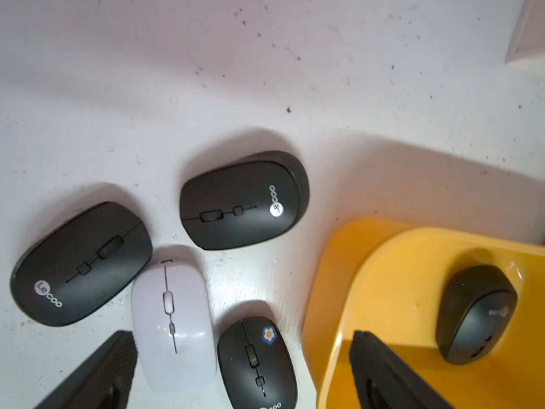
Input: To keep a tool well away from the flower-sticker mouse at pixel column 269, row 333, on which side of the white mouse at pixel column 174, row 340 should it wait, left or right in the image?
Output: left
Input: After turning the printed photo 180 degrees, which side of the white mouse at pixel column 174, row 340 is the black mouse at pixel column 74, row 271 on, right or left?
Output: right
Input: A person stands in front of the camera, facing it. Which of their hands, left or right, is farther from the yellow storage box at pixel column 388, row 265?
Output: right
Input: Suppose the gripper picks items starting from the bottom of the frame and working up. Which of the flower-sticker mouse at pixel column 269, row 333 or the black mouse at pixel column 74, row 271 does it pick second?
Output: the black mouse
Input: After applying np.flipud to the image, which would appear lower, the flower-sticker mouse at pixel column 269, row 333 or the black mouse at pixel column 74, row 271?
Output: the black mouse
